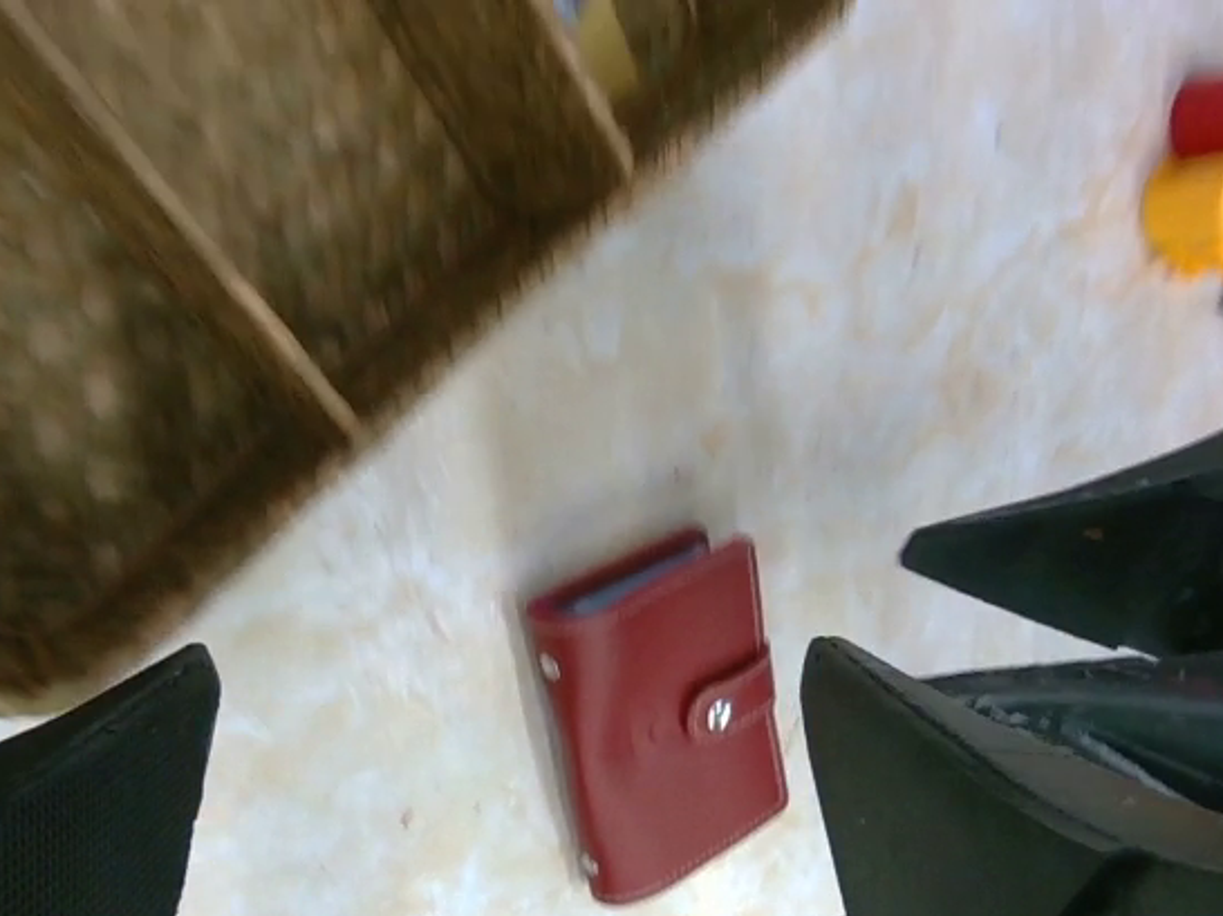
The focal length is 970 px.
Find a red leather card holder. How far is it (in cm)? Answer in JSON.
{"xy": [648, 628], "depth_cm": 28.7}
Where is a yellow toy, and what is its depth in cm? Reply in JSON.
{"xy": [1221, 202], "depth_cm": 39.1}
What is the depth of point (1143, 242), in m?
0.418
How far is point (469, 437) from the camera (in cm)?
26.9
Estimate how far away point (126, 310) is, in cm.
21.8
